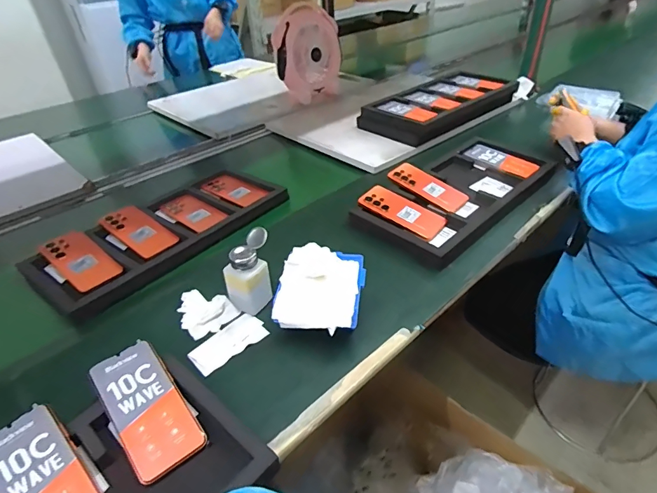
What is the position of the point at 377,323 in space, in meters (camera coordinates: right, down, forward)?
(0.078, 0.122, 0.633)

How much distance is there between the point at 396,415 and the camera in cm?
100.9

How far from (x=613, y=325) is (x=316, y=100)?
1.04 meters

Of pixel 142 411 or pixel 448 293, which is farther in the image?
pixel 448 293

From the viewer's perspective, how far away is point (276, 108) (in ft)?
4.21

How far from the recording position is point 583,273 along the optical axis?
871mm

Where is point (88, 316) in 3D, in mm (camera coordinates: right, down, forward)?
(-366, 108, 639)

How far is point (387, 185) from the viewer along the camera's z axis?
90.0cm

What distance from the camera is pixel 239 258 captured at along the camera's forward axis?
1.975 ft

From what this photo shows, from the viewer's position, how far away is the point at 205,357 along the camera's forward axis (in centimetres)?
57.8

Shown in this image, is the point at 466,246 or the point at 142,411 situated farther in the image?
the point at 466,246

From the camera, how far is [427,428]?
889 mm

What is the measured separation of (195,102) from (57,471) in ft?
4.40

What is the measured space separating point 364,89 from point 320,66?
0.20m

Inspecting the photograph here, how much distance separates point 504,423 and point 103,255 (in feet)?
3.76

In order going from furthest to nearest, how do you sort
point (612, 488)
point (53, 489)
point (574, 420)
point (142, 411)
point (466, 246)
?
point (574, 420), point (612, 488), point (466, 246), point (142, 411), point (53, 489)

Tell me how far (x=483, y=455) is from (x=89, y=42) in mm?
2475

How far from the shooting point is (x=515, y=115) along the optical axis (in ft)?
4.19

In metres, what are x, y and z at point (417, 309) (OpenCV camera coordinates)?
(0.146, 0.103, 0.659)

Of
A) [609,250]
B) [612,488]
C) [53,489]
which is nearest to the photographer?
[53,489]

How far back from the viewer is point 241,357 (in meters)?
0.58

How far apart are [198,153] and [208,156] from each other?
1.06 inches
